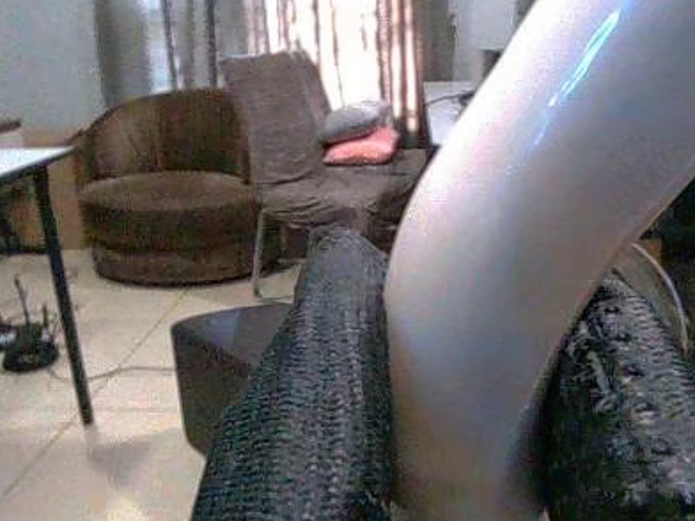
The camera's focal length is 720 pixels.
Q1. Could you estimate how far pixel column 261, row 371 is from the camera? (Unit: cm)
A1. Looks like 7.2 centimetres.

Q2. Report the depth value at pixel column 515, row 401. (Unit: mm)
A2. It's roughly 73 millimetres from the lens.

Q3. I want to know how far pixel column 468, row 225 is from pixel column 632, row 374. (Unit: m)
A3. About 0.021 metres, straight-line.

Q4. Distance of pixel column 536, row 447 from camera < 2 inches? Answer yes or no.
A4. no

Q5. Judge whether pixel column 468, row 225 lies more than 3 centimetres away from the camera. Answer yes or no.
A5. yes

